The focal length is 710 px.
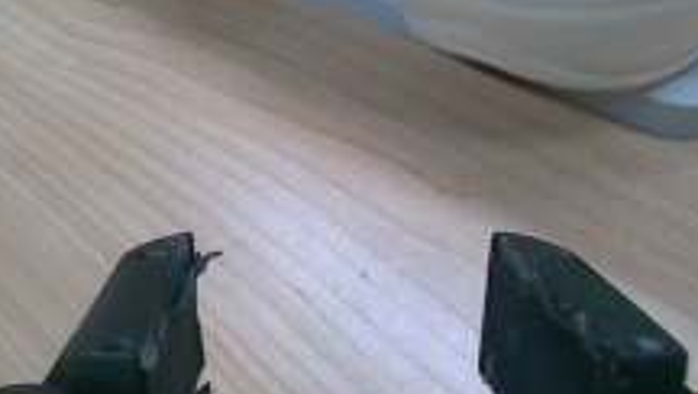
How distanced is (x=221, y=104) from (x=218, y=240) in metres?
0.051

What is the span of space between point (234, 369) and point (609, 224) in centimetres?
10.0

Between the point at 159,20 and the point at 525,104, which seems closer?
the point at 525,104

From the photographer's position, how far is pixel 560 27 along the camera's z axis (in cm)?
16.1

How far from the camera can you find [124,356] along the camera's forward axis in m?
0.069

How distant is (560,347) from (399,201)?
114 mm

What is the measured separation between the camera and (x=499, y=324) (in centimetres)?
9.9

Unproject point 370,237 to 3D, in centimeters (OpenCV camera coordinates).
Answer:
(0.5, 1.1, 18.9)

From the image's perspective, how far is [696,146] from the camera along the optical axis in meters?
0.186

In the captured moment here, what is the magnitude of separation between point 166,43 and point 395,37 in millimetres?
82

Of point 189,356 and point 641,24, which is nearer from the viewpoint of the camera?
point 189,356

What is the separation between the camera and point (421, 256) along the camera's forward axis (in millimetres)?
183

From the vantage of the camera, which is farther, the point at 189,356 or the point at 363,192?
the point at 363,192

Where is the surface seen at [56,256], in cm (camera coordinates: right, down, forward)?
(-8.9, 1.8, 20.6)

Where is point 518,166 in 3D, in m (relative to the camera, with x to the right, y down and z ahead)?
(0.045, -0.008, 0.193)

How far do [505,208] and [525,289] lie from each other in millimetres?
98

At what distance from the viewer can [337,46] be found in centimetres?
23.1

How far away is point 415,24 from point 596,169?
60mm

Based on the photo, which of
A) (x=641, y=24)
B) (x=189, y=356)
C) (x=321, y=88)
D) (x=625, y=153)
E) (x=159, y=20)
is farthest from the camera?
(x=159, y=20)

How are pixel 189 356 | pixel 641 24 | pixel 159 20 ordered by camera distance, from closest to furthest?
pixel 189 356, pixel 641 24, pixel 159 20

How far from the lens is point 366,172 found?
0.201 meters

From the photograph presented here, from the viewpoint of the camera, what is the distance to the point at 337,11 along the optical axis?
0.788ft

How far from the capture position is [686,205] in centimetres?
17.8
